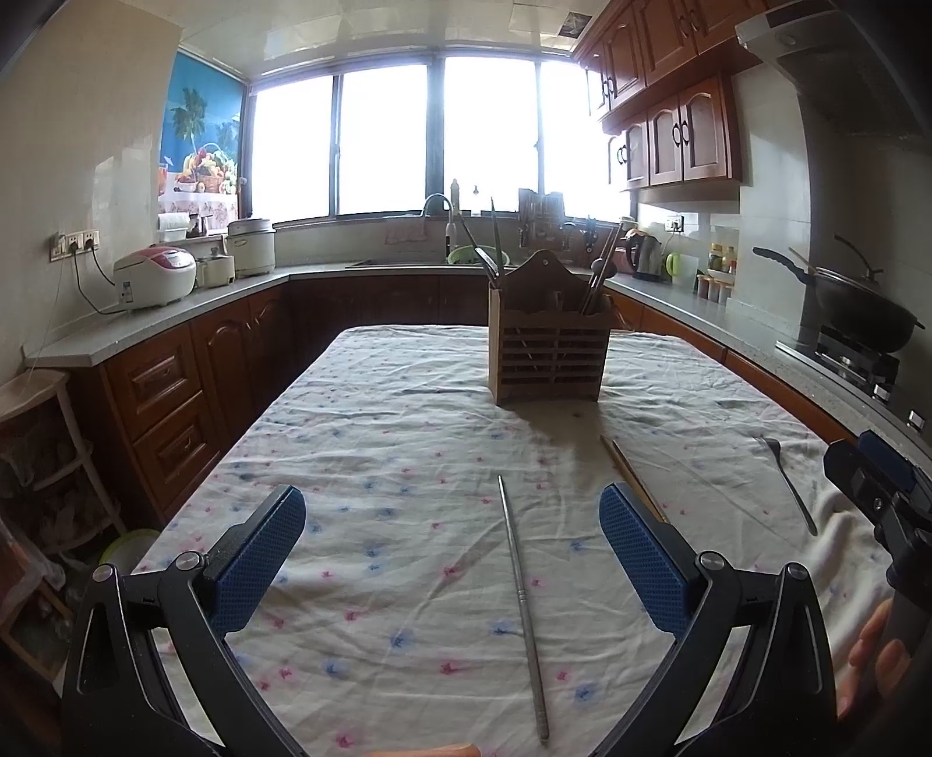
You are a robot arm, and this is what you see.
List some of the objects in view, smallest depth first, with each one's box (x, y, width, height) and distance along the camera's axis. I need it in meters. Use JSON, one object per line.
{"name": "wooden chopstick", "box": [600, 435, 70, 88], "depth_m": 0.300}
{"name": "wooden utensil holder", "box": [489, 250, 127, 155], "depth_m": 0.417}
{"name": "metal spoon", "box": [579, 258, 38, 56], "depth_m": 0.432}
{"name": "spice jar", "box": [708, 243, 16, 28], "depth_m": 1.165}
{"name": "electric kettle", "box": [620, 229, 43, 53], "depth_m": 1.467}
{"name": "white rice cooker", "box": [227, 218, 49, 60], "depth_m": 1.488}

